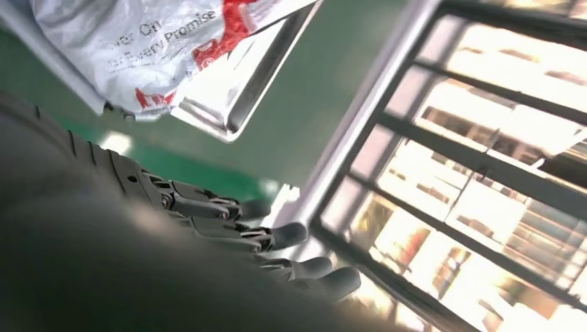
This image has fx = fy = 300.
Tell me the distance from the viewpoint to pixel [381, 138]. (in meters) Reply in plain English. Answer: From where the picture was taken, pixel [381, 138] is about 2.705 m away.
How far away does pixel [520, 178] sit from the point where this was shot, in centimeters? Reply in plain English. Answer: The range from the camera to pixel [520, 178] is 219.1 cm.
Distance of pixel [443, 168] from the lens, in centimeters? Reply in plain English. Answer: Pixel [443, 168] lies at roughly 246.7 cm from the camera.
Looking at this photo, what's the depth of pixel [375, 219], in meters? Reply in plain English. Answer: The z-distance from the camera to pixel [375, 219] is 2.643 m.
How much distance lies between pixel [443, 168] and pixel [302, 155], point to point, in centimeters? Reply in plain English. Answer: Going straight from pixel [443, 168] to pixel [302, 155] covers 216.4 cm.
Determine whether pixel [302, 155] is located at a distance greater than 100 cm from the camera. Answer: No.
